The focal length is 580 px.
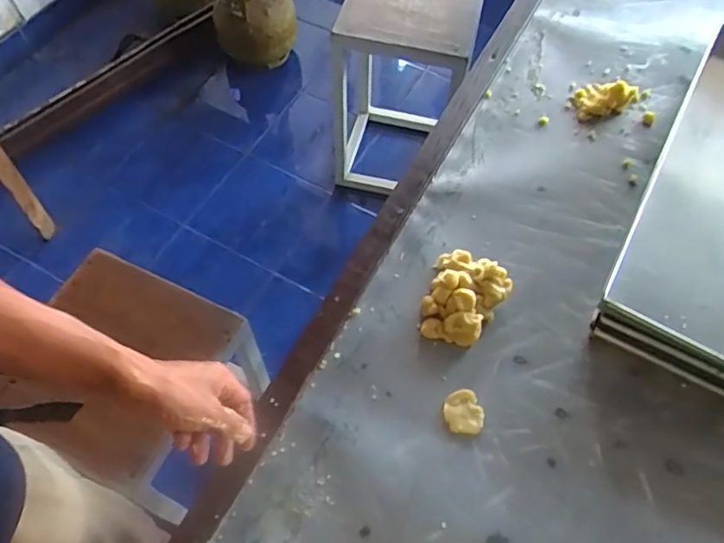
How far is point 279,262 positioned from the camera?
5.013 feet

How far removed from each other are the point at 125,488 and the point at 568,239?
671 mm

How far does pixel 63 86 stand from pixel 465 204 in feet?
4.899

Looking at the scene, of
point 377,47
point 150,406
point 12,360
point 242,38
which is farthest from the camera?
point 242,38

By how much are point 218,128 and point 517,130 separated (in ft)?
3.637

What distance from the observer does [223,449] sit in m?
0.527

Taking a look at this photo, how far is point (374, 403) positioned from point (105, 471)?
401 millimetres

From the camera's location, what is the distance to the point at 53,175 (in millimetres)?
1612

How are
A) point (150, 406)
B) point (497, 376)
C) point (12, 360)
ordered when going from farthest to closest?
point (497, 376) → point (150, 406) → point (12, 360)

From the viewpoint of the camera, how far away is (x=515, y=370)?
2.157 ft

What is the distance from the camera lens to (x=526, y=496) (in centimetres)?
58.9

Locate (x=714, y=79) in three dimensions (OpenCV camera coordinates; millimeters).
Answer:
(499, -273, 826)

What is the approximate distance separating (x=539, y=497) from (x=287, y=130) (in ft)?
5.145

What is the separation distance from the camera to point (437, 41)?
1.179 m

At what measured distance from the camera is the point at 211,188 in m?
1.652

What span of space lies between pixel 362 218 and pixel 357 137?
0.315 metres

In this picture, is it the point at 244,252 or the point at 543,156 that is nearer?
the point at 543,156

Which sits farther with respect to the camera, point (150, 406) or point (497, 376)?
point (497, 376)

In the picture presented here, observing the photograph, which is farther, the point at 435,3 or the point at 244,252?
the point at 244,252

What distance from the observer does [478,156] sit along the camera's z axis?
0.808m

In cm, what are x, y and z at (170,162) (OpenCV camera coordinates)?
(-55.7, -31.6, 169.6)

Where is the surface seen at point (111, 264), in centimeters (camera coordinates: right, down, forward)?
(-40.9, -1.2, 95.0)

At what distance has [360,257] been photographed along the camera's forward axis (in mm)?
713
